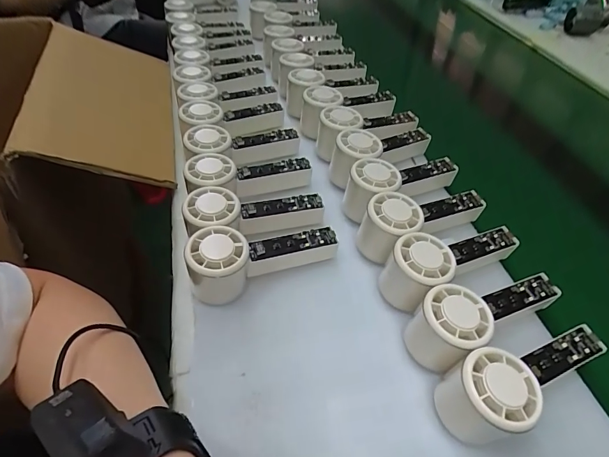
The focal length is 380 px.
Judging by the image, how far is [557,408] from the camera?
32.1cm

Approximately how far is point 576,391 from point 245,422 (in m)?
0.28

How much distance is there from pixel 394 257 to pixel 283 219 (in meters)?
0.13

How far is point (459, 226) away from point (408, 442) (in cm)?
24.9

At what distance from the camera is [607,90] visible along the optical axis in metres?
0.70

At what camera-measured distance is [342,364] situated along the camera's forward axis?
0.33m

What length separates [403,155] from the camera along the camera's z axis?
20.34 inches

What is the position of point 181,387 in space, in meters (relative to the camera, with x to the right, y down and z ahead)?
(-0.104, 0.135, 0.326)

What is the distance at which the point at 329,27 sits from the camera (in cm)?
72.4

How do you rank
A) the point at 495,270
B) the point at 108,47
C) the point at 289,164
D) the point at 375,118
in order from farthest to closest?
the point at 108,47, the point at 375,118, the point at 289,164, the point at 495,270

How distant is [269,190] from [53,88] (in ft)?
1.77

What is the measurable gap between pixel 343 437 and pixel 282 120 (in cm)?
42.9

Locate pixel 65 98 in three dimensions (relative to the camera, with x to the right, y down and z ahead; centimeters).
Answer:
(-45.0, -24.5, 72.5)

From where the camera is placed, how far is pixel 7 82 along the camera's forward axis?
2.173ft

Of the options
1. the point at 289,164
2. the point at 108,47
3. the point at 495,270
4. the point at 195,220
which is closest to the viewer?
the point at 195,220

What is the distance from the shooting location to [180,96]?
1.748ft

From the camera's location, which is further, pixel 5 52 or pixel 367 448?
pixel 5 52

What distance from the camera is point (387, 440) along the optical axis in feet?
0.97

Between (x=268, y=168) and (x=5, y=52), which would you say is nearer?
(x=268, y=168)

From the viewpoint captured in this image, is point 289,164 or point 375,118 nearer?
point 289,164

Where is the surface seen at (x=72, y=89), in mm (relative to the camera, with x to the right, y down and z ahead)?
(-430, -258, 713)

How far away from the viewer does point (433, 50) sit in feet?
4.16

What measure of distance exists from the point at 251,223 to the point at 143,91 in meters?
0.41
